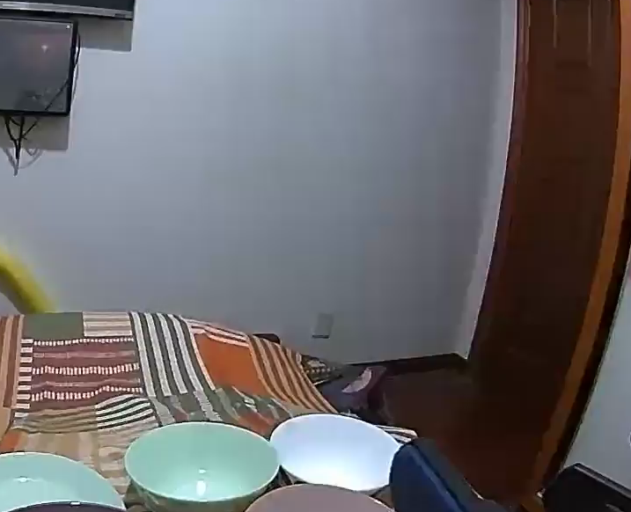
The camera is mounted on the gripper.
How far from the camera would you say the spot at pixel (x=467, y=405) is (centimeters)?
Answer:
The depth is 227.2 cm.
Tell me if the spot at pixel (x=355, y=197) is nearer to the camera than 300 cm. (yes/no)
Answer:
yes
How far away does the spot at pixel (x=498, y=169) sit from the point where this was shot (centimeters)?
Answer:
Its depth is about 243.2 cm.
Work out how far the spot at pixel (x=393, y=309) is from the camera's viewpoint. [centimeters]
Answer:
234.8 cm from the camera.
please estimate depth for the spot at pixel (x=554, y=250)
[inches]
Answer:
It's about 83.6 in away.
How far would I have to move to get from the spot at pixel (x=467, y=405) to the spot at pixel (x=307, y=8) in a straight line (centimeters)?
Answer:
That's roughly 172.5 cm.
